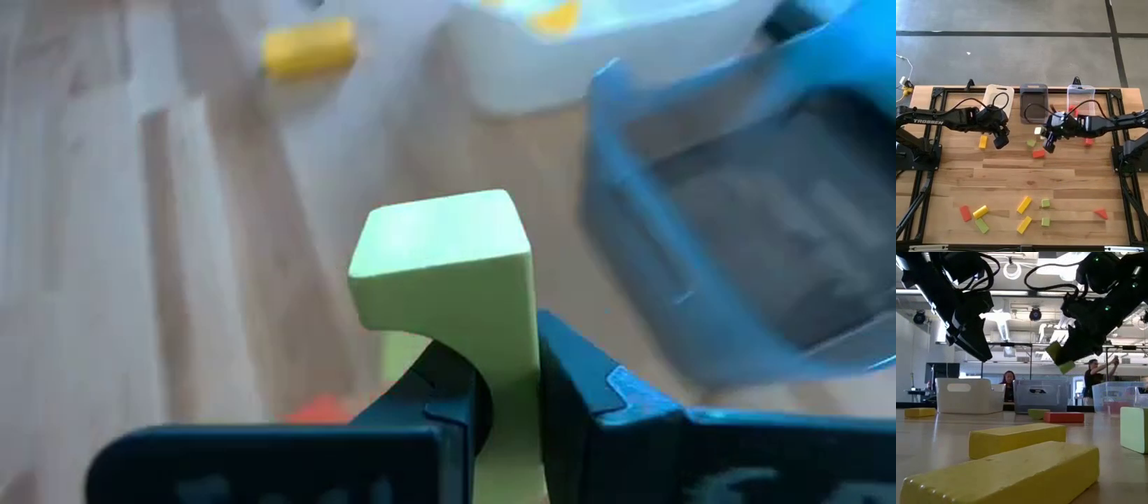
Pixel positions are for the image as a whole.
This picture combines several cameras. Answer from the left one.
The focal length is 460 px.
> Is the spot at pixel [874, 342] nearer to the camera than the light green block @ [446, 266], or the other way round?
the light green block @ [446, 266]
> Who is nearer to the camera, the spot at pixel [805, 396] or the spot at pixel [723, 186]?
the spot at pixel [805, 396]
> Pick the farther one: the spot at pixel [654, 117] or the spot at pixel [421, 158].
the spot at pixel [421, 158]
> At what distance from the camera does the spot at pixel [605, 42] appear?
24.1 centimetres
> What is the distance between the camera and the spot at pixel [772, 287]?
22.4 centimetres
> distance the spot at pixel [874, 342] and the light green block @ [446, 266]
23.8 centimetres
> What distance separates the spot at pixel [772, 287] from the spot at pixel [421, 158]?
19.5 centimetres
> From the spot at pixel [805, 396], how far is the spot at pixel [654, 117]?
14.7 centimetres
